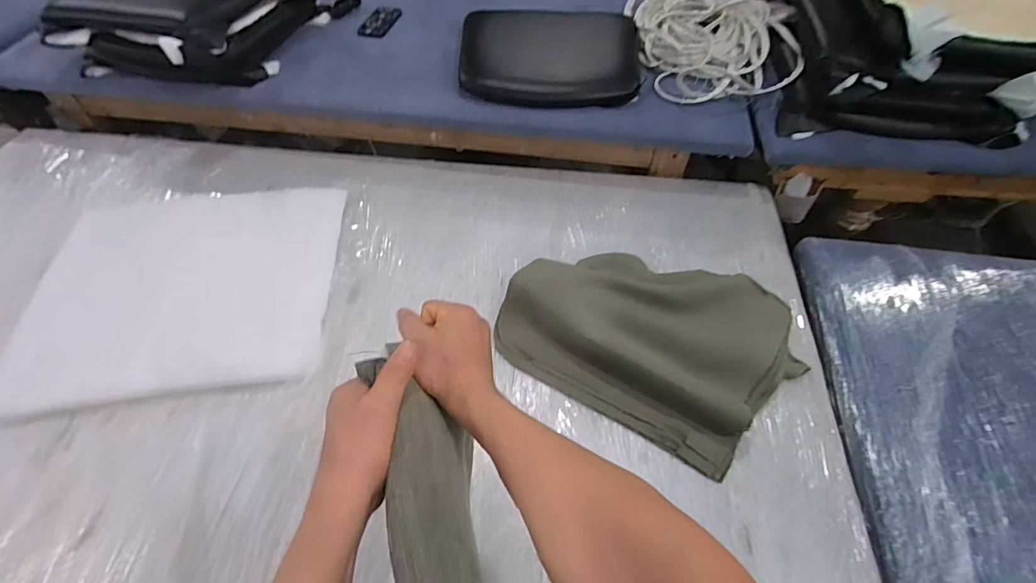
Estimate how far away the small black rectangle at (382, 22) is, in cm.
141.7
